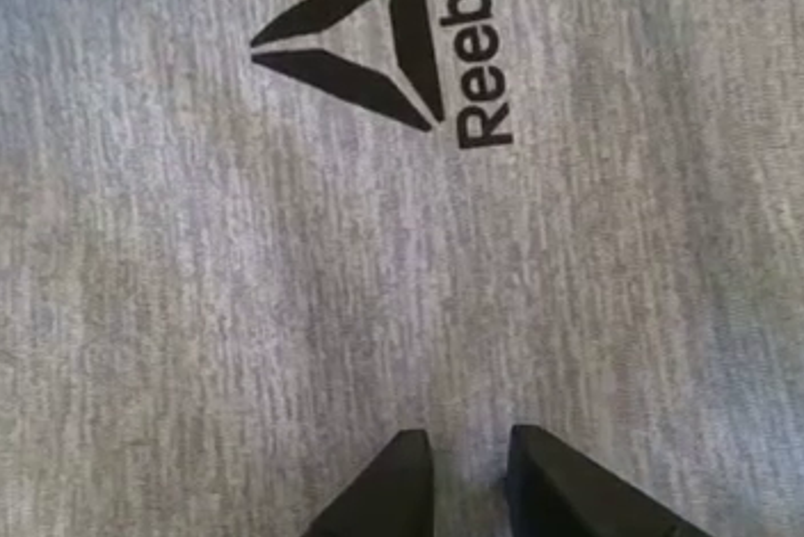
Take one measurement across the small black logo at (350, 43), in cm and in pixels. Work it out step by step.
True size ≈ 3.7 cm
Edges: (247, 43), (501, 43)
Size in the image = 501 − 247 = 254 px
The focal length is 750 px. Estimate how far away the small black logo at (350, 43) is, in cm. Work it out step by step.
Distance = focal length × true size / size in the image = 750 × 3.7 / 254 = 10.9 cm
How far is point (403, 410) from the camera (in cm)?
10.9
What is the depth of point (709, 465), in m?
0.105
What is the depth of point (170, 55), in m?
0.108
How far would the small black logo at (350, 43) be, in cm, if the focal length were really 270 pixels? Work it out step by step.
Distance = focal length × true size / size in the image = 270 × 3.7 / 254 = 3.9 cm
